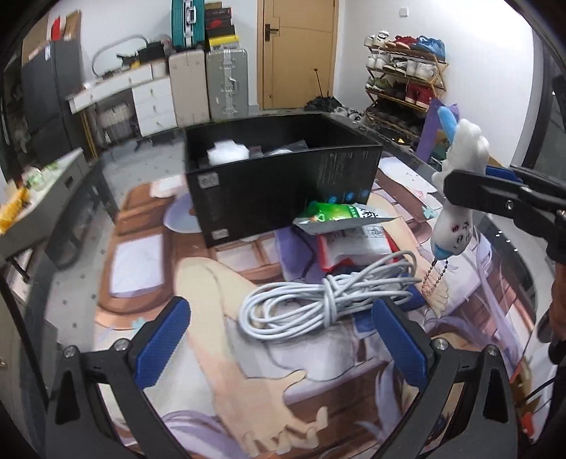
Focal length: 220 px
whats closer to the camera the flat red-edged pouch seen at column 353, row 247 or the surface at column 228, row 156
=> the flat red-edged pouch seen at column 353, row 247
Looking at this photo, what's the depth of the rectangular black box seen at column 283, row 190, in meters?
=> 0.169 metres
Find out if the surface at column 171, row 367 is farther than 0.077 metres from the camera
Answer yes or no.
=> yes
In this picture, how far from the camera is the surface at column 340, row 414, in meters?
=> 0.090 metres
